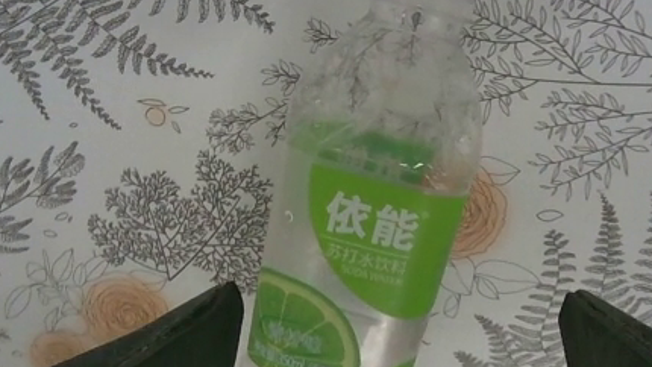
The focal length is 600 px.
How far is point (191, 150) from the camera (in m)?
0.23
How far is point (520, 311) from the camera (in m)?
0.24
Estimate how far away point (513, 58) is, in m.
0.20
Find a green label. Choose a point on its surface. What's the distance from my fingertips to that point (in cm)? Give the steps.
Where the fingertips would meet: at (399, 300), depth ~ 14.9 cm
Green label: at (384, 234), depth ~ 17.0 cm
Forward = object depth - fingertip depth = 17.0 - 14.9 = 2.1 cm
Right of the fingertips ~ -0.4 cm
Down from the fingertips ~ -1.6 cm
Total distance = sqrt(forward**2 + right**2 + down**2) = sqrt(2.1**2 + (-0.4)**2 + (-1.6)**2) = 2.7 cm
